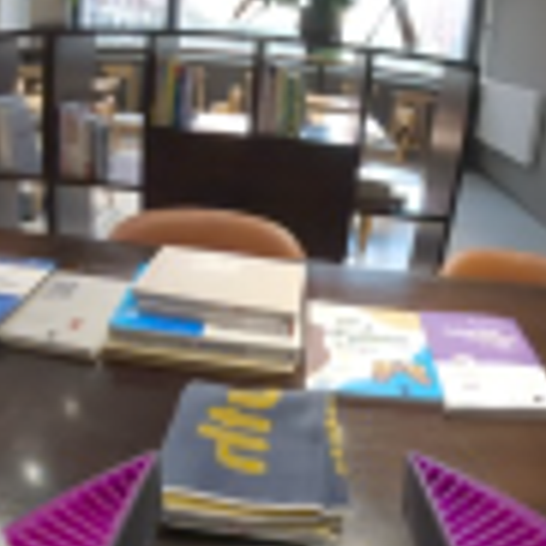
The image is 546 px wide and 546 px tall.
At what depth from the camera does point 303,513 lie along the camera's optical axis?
0.45 meters

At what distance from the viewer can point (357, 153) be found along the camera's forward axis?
5.546 feet

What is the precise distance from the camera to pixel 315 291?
930mm

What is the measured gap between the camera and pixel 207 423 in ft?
1.75

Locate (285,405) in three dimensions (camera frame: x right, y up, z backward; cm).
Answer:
(1.3, -14.5, -56.7)

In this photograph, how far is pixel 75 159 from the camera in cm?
180.3

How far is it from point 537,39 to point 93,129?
4212 millimetres

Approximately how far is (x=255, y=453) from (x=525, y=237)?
398.6 centimetres

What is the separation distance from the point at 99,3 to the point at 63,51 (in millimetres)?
4670

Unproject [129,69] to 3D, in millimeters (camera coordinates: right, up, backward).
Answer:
(-1589, 2233, -5323)

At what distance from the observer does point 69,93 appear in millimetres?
1801

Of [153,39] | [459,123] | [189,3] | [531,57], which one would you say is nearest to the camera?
[153,39]

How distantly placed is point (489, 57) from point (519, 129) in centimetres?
135.5

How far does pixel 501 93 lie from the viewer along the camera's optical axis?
15.835 feet

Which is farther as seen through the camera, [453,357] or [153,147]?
[153,147]

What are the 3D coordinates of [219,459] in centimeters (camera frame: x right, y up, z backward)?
(-5.3, -18.3, -49.5)

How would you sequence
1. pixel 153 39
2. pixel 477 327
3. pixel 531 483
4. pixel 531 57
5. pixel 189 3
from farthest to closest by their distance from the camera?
pixel 189 3
pixel 531 57
pixel 153 39
pixel 477 327
pixel 531 483

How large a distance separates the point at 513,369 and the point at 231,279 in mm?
436

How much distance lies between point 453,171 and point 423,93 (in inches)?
159.12

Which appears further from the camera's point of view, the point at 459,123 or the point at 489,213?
the point at 489,213

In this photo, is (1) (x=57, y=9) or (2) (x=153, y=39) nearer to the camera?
(2) (x=153, y=39)

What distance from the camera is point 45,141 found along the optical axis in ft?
5.76

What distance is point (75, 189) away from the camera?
80.28 inches
